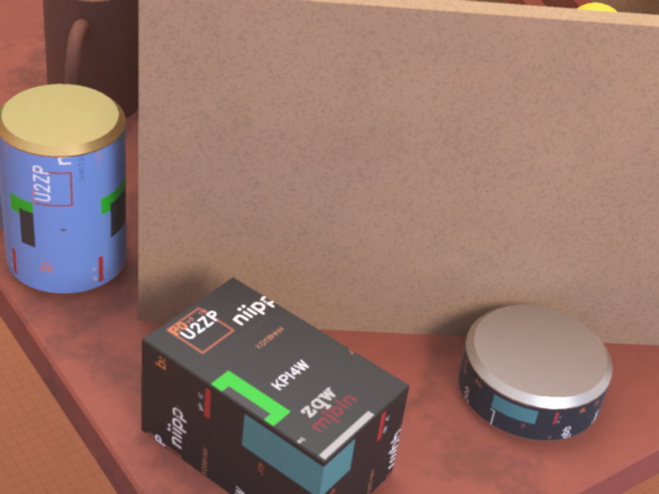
Operator: Find how much deeper the mug located at (94, 47) is than the spot at (91, 188) in this image.
a) 15.5 centimeters b) 4.8 centimeters c) 2.7 centimeters d) 8.6 centimeters
Robot: a
Operator: Find how much deeper the spot at (71, 92) is than the box located at (268, 399) in this image.
a) 12.3 centimeters b) 6.3 centimeters
Robot: a
Operator: Depth estimate for the spot at (77, 278), please.
a) 46.8 centimeters b) 20.0 centimeters c) 30.6 centimeters d) 71.6 centimeters
Robot: d
Operator: Depth reading at the can located at (534, 372)?
a) 66.4 centimeters b) 116.6 centimeters c) 204.8 centimeters d) 37.8 centimeters
Robot: a
Operator: Between the mug located at (94, 47) and the can located at (534, 372), what's the distance?
a) 39.0 centimeters b) 182.9 centimeters c) 395.8 centimeters d) 84.5 centimeters
Robot: a
Operator: Quick one: depth of the spot at (615, 249)?
a) 69.6 centimeters b) 135.7 centimeters c) 35.7 centimeters d) 18.3 centimeters
Robot: a
Operator: Who is nearer to the camera, the spot at (104, 2) or the spot at (225, 268)?
a) the spot at (104, 2) b) the spot at (225, 268)
Robot: b
Operator: camera to the spot at (97, 403) distance pls
a) 65.9 centimeters b) 44.5 centimeters
Robot: a
